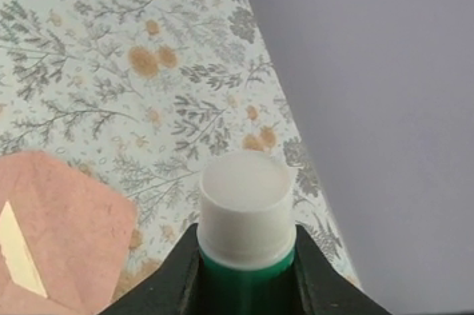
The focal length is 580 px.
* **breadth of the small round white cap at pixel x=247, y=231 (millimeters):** 17
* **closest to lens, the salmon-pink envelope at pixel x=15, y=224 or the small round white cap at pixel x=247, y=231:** small round white cap
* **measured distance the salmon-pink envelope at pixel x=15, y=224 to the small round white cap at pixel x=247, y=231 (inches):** 16.7
